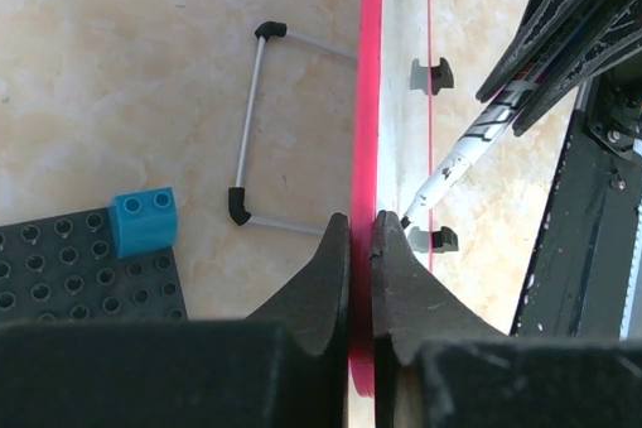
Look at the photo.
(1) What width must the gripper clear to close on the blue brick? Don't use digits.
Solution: three centimetres
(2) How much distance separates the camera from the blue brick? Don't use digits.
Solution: thirty centimetres
